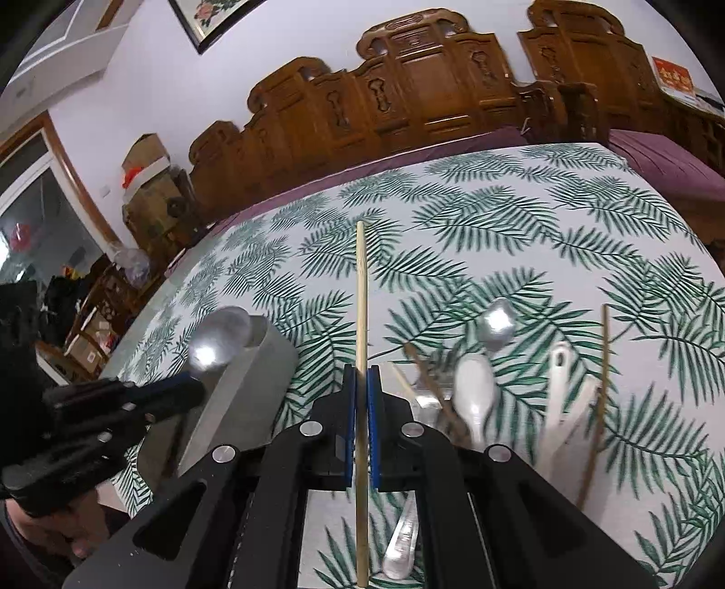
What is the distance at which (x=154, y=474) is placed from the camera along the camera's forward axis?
192 millimetres

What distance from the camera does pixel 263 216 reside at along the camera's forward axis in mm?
772

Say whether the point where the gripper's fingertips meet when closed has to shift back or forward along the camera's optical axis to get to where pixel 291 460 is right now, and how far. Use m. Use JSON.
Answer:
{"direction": "back", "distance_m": 0.064}

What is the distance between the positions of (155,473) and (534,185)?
613mm

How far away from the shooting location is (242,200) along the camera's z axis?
5.266 ft

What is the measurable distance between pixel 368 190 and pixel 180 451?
56.5 cm

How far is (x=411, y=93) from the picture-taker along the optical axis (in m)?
0.937

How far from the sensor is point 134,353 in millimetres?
531

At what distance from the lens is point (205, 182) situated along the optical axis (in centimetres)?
163.3

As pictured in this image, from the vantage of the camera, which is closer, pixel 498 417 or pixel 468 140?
pixel 498 417

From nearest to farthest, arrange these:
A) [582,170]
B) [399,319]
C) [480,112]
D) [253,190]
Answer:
[399,319]
[582,170]
[480,112]
[253,190]

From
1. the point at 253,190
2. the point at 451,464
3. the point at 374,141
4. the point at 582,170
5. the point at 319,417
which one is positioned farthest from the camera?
the point at 253,190

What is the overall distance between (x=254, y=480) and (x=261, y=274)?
1.466 ft

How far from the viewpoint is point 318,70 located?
990 millimetres

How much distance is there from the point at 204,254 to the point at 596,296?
0.970m

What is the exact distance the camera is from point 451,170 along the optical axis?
1.552 ft

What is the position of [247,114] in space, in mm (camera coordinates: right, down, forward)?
(-669, -1129, 1266)

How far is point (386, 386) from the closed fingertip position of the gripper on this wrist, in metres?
0.095

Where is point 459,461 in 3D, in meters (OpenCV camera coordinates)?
(0.027, 0.043, 0.064)

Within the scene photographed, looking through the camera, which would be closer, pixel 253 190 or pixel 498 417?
pixel 498 417

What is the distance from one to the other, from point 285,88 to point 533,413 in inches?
62.95

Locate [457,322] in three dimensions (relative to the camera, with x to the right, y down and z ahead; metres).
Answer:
(0.084, 0.015, 0.232)

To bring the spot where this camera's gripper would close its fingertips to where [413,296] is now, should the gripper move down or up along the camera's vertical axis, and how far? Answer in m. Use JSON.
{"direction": "up", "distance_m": 0.046}

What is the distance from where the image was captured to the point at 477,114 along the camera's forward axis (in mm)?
880

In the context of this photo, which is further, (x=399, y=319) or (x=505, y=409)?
(x=399, y=319)

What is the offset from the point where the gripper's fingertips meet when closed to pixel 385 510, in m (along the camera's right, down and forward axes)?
(0.015, 0.097, 0.017)
